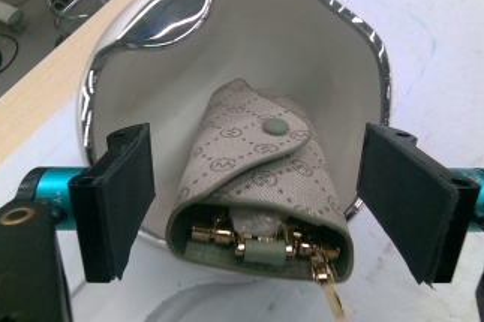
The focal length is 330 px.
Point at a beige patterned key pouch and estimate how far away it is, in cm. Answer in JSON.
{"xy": [256, 222], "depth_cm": 10.3}
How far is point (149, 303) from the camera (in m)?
0.176
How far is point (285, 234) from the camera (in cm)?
10.4
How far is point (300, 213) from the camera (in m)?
0.099
